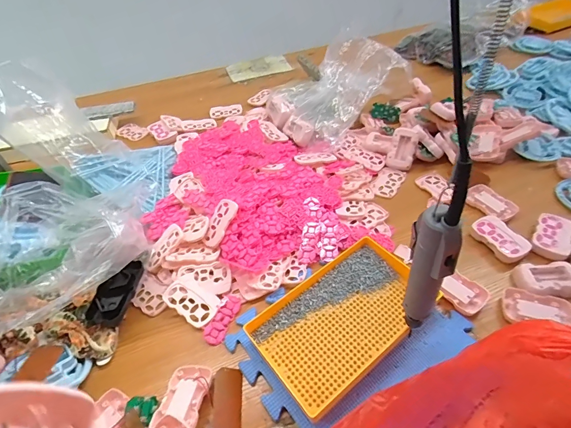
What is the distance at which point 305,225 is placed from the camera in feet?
1.974

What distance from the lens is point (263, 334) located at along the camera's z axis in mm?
480

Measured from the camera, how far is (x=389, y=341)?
45.8 cm

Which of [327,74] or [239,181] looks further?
[327,74]

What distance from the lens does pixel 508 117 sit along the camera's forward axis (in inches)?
30.44

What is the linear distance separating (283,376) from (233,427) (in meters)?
0.084

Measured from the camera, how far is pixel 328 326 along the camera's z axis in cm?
48.8

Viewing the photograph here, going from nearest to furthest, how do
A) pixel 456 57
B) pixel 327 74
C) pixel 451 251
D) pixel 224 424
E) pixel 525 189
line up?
pixel 456 57
pixel 451 251
pixel 224 424
pixel 525 189
pixel 327 74

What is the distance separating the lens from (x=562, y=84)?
84.0 centimetres

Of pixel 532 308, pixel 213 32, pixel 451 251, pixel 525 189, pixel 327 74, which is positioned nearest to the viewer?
pixel 451 251

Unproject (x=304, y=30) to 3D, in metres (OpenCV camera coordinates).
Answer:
(0.061, -0.580, 1.076)

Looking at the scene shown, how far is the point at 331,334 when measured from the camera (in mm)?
482

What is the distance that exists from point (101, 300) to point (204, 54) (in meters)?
1.032

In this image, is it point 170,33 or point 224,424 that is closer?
point 224,424

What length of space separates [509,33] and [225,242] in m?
1.178

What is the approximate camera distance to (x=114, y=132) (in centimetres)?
91.6

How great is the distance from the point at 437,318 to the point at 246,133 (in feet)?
1.857

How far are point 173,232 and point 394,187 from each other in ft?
1.445

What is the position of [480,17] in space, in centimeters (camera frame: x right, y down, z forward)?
(62.6, -63.1, 107.0)

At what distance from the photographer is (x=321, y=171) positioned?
2.347ft

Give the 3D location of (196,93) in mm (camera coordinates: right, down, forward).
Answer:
(-271, -367, 1050)

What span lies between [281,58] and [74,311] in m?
0.967

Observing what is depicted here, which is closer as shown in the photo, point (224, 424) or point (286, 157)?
point (224, 424)
